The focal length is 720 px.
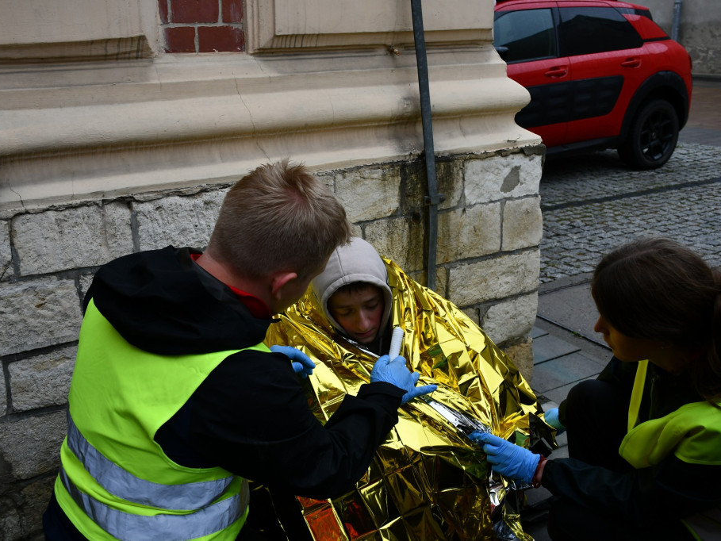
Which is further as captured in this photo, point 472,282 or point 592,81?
point 592,81

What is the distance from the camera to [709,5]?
47.5ft

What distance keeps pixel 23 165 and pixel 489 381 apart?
5.29 feet

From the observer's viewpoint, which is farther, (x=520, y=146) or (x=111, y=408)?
(x=520, y=146)

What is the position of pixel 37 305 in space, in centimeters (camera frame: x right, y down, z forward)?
(-100, 11, 224)

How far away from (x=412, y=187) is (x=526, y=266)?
0.79m

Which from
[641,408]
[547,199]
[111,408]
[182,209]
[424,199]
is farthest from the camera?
[547,199]

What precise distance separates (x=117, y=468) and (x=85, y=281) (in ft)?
3.45

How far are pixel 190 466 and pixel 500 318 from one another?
7.43 ft

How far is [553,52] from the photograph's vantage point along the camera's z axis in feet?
22.7

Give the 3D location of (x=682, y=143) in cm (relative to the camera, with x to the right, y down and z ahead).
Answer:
(411, -161, 927)

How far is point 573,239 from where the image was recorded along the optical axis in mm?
5682

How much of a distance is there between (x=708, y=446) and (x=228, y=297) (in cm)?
112

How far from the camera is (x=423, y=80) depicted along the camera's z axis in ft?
9.23

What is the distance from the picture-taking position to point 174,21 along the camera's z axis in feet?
7.86

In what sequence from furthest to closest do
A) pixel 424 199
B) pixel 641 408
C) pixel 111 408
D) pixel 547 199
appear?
pixel 547 199 > pixel 424 199 > pixel 641 408 > pixel 111 408

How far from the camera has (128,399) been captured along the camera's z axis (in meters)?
1.36

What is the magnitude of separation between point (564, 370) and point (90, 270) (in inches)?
93.9

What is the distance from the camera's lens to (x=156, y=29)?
2.35m

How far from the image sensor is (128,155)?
2.36m

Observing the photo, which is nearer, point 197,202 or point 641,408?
point 641,408

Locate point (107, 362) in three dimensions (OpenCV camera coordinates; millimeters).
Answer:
(-497, 180, 1421)

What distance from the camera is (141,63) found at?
2.35 meters
